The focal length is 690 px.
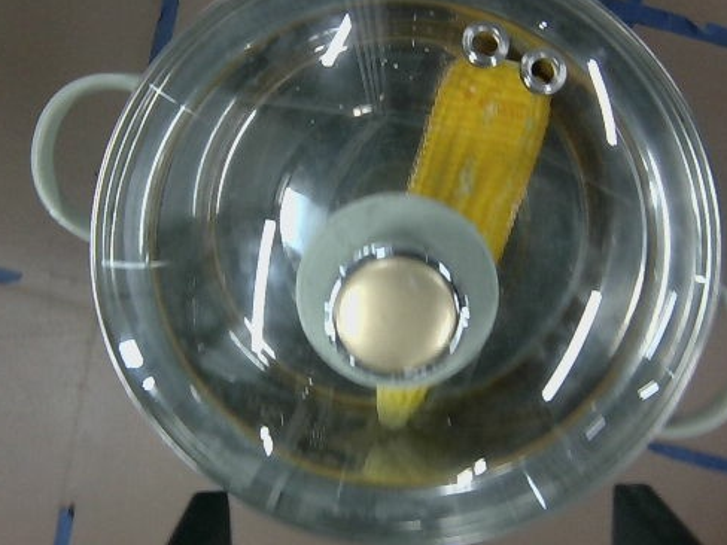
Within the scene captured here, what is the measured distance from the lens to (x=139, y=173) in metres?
0.271

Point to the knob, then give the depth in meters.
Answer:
[398, 314], 0.207 meters

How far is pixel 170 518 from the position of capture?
0.451 meters

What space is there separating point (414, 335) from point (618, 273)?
13.7cm

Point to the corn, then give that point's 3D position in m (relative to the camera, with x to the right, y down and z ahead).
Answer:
[486,163], at (0.053, -0.048, 0.300)

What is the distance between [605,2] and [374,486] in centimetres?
27.7

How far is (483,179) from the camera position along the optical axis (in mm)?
301

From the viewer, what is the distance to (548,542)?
439 mm

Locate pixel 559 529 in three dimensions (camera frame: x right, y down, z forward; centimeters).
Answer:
(12.3, 16.1, 43.7)

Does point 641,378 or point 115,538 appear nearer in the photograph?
point 641,378

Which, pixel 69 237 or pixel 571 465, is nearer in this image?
pixel 571 465

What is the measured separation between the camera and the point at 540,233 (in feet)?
1.162

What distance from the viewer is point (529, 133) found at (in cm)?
29.7

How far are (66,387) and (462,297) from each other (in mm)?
317

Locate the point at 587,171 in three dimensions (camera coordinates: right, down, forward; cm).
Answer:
(10.3, -4.6, 31.6)

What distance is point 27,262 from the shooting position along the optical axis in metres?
0.419

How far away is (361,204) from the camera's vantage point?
225mm

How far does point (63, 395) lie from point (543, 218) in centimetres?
31.0

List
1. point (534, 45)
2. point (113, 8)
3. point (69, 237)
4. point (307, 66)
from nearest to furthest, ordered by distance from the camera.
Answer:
1. point (534, 45)
2. point (307, 66)
3. point (113, 8)
4. point (69, 237)
